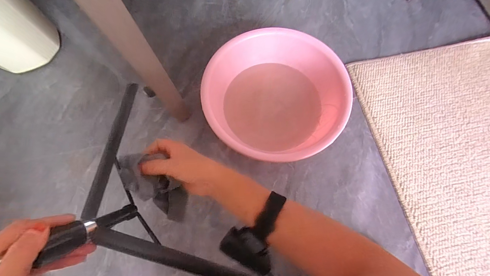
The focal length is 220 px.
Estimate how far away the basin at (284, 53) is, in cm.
60.4
